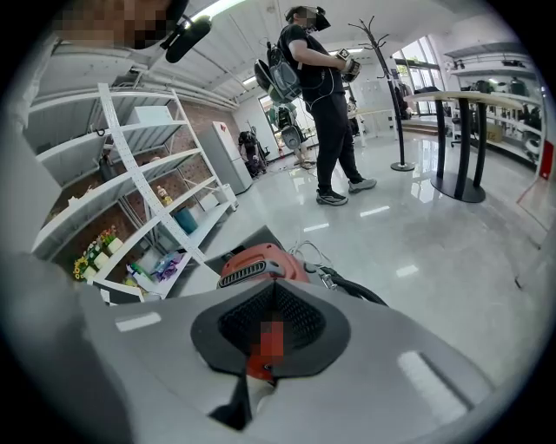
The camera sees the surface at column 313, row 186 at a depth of 4.9 ft.
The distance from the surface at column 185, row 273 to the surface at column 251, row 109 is 17.4 ft.
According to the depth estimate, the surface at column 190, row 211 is 5.8 ft from the camera.
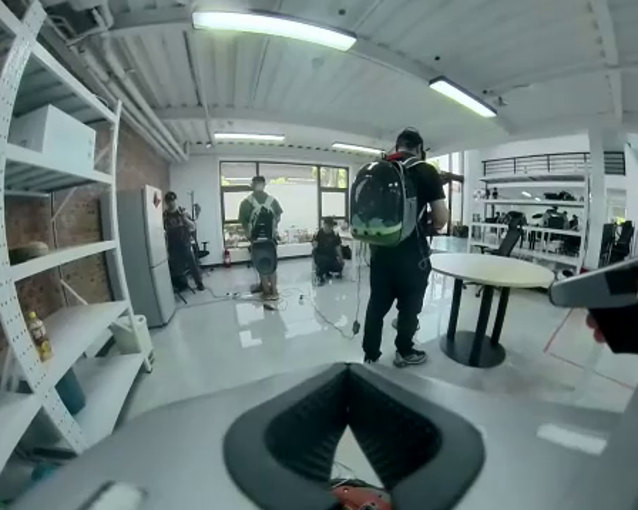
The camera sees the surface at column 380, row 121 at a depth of 11.1 ft.
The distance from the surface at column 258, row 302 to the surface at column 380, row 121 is 11.6 ft.
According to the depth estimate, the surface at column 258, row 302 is 8.8 ft from the camera.
